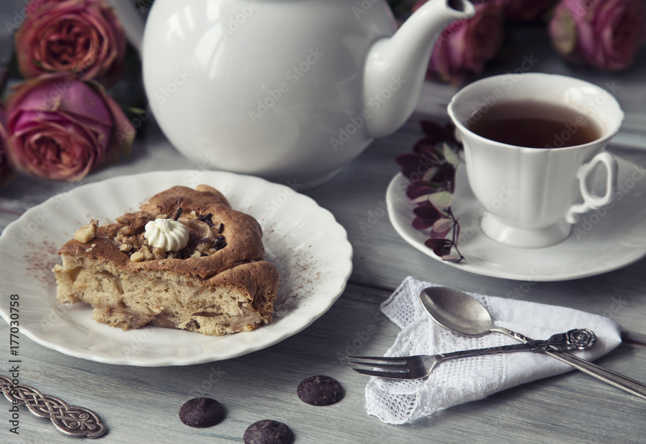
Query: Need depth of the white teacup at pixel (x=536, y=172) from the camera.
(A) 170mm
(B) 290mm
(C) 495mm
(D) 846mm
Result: C
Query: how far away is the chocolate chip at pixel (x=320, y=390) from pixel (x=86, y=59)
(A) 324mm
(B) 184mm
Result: A
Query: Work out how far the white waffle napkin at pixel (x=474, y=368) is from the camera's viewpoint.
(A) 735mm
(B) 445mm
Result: B
